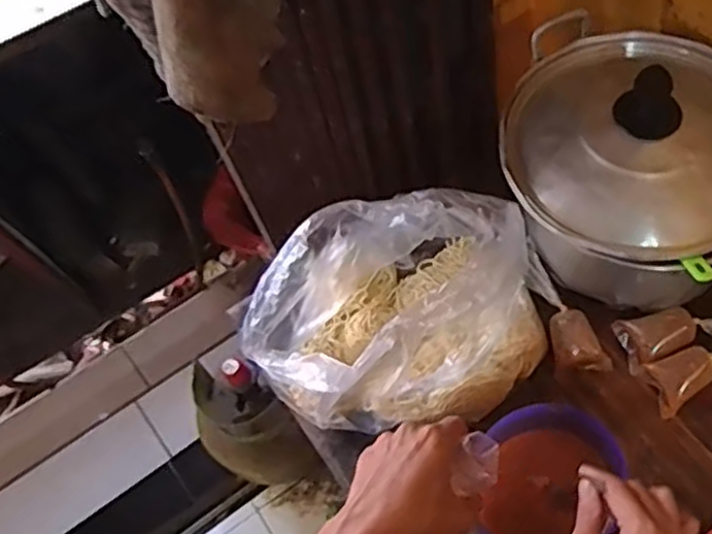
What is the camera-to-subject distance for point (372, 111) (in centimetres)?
90.4

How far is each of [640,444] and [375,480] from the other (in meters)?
0.29

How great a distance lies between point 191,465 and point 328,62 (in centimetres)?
98.1

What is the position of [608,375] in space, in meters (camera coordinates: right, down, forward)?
(0.244, 0.105, 0.664)

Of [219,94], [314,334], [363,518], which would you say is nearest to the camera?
[363,518]

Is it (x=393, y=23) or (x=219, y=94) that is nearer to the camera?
(x=219, y=94)

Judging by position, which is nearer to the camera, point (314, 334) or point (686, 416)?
point (686, 416)

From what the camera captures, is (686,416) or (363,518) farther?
(686,416)

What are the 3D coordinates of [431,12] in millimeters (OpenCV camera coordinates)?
(91, -282, 839)

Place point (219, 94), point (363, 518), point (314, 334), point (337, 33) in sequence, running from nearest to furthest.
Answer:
point (363, 518) < point (219, 94) < point (314, 334) < point (337, 33)

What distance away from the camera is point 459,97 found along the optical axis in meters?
0.95

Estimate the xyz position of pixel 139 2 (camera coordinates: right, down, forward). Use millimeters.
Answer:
(-148, -190, 597)

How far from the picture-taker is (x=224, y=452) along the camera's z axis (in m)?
1.35

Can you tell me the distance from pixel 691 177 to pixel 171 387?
1313 mm

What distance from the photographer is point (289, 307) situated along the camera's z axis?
0.69m

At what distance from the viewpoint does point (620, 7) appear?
0.77m

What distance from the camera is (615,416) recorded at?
64.8cm

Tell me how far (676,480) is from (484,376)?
20.2 cm

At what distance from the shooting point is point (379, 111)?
35.76 inches

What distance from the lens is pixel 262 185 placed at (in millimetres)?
876

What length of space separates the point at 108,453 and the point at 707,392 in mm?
1333

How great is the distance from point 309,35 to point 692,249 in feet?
1.43

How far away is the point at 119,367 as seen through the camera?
196.4cm
